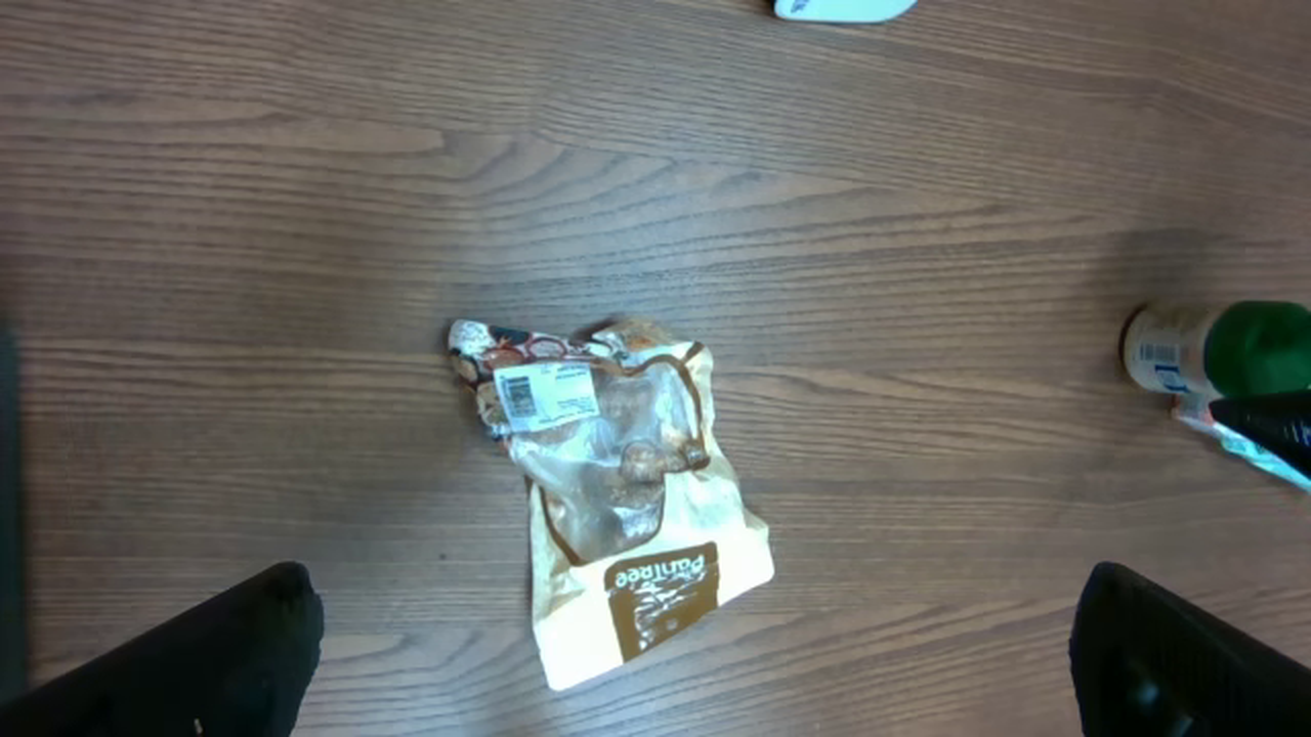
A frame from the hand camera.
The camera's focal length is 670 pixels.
**If the green lid had to be moved to sit on the centre marker, should it go left or right?**
Left.

**From the camera's own point of view, is the green plastic bottle at <1213, 351> toward its right or left?**
Right.

**If this photo were printed and then turned round through a half circle, which side would the green lid be on, left or right?**
Left.

